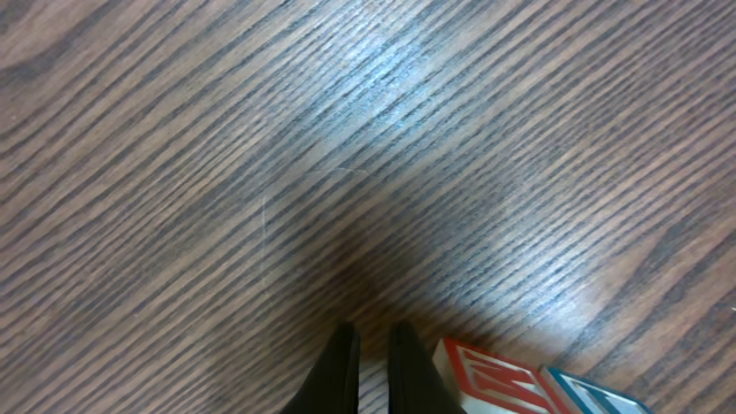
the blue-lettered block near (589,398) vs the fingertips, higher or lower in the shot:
Lower
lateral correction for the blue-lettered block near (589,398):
Right 6.0 cm
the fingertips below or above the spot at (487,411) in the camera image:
Above
